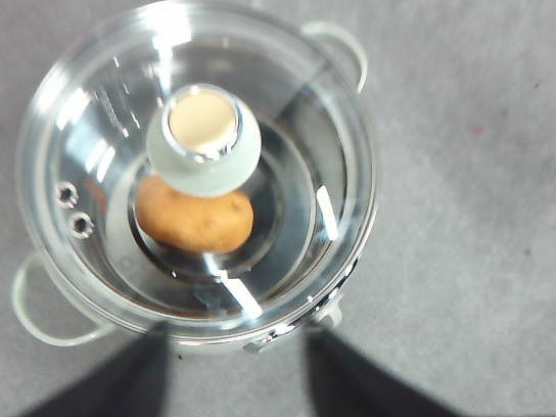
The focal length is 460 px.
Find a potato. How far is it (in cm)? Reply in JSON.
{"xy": [180, 220], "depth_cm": 34.9}
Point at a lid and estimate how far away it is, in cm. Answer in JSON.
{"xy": [87, 151], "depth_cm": 33.1}
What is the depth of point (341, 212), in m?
0.322
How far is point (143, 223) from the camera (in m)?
0.363
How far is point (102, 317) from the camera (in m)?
0.308
